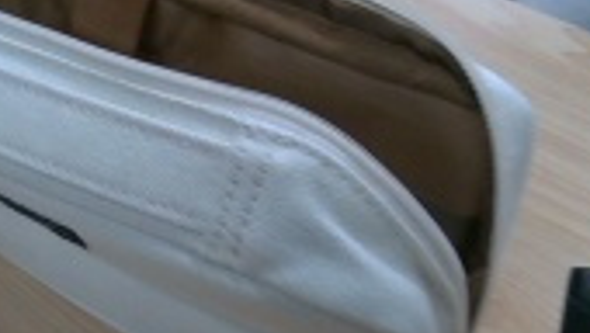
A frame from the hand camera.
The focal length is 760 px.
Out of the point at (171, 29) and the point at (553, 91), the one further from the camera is the point at (553, 91).
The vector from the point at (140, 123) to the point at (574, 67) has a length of 28 cm.
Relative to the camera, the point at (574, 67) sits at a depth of 38 cm.
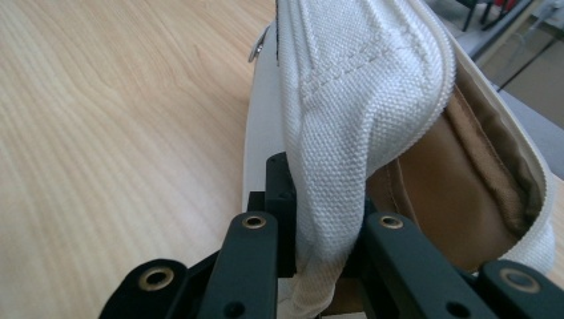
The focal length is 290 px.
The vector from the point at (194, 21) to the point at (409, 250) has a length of 34 cm.
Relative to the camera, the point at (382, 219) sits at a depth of 7 cm.
